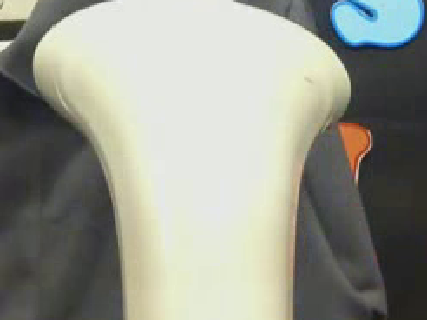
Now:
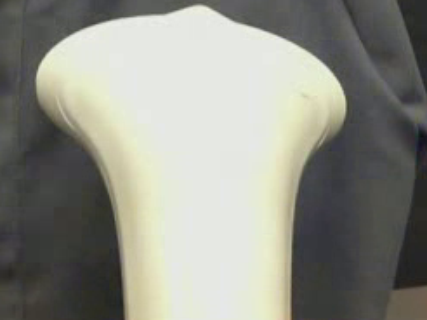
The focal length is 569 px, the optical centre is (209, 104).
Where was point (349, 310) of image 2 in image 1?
out of view
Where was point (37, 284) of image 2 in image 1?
out of view
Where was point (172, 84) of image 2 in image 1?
moved
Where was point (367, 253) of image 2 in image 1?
out of view
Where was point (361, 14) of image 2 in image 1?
[325, 213]
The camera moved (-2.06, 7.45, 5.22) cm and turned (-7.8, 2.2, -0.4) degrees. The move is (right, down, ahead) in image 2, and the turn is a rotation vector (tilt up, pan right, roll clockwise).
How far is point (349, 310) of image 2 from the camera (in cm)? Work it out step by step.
Same point in image 1: out of view, so can't triangulate
Estimated depth: about 23.8 cm
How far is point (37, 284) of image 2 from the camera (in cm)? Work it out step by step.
Same point in image 1: out of view, so can't triangulate
Estimated depth: about 23.5 cm
